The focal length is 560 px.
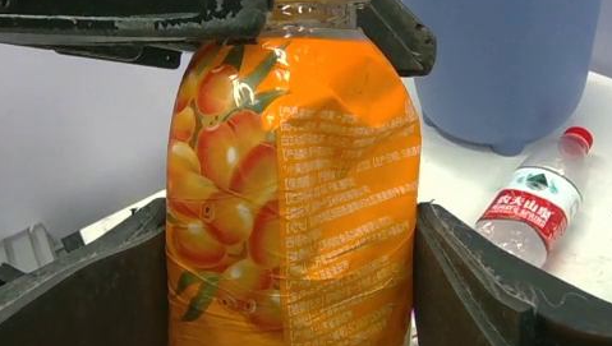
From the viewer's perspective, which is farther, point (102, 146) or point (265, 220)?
point (102, 146)

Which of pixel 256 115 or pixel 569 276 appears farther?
pixel 569 276

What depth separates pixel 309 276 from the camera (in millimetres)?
107

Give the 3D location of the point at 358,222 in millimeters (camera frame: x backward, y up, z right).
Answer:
(-114, -10, 11)

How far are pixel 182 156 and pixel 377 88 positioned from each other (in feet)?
0.140

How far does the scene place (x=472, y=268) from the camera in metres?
0.091

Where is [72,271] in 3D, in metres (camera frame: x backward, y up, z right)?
(-0.086, -0.015, -0.036)

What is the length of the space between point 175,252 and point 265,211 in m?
0.023

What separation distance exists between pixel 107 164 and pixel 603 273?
0.578m

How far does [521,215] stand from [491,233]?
0.032m

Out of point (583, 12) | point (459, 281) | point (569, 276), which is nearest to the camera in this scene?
point (459, 281)

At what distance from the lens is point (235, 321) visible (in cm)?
10.8

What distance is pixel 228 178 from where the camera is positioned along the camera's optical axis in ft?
0.343

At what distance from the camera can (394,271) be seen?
0.313 ft

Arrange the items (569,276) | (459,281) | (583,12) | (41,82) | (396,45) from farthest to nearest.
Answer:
(41,82) → (583,12) → (569,276) → (396,45) → (459,281)

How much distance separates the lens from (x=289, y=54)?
10.6 cm

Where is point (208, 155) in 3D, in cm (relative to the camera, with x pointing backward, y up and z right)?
(-10.6, 0.3, -1.8)

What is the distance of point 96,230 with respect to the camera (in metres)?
0.691

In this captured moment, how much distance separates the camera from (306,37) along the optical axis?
4.28 inches

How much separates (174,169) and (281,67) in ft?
0.098

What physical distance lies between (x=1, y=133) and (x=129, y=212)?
0.574 feet

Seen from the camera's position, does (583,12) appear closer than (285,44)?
No

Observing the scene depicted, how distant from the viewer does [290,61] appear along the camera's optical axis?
0.346 feet
